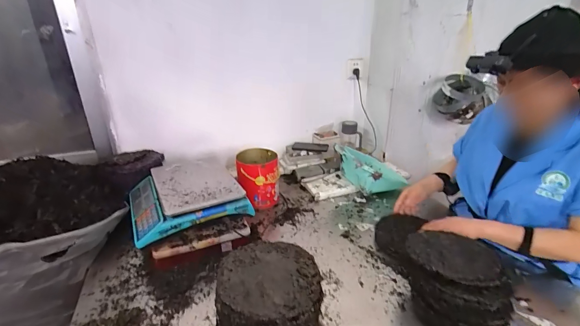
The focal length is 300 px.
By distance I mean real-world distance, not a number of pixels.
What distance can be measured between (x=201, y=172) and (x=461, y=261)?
2.648 feet

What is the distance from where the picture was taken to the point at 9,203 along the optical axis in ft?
2.723

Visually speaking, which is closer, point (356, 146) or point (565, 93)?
point (565, 93)

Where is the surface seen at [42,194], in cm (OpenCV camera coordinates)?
(-69.5, 8.9, 86.8)

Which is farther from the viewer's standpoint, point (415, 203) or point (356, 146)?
point (356, 146)

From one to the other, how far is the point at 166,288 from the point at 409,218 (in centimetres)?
75.0

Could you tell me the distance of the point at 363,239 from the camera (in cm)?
95.4

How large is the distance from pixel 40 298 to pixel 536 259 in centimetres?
132.1

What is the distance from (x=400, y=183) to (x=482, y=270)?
58.9cm

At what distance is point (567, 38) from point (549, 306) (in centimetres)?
61.5

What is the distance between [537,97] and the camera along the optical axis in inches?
29.28

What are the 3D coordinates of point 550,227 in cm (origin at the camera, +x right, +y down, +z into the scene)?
(65.7, 16.4, 74.7)

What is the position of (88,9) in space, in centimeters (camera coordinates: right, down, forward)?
(-69.8, -53.1, 106.8)

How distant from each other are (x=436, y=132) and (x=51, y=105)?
66.80 inches

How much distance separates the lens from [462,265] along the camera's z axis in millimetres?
654

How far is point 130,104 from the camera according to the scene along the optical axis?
1.312 m

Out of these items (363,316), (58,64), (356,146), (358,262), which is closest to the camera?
(363,316)

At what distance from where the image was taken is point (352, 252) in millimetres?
902

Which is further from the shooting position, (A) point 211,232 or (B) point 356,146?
(B) point 356,146

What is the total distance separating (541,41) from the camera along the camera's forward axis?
65.8 centimetres

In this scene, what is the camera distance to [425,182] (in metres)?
1.058

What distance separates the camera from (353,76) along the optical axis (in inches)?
53.56

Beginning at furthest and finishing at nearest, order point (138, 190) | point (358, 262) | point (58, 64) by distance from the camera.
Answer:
1. point (58, 64)
2. point (138, 190)
3. point (358, 262)
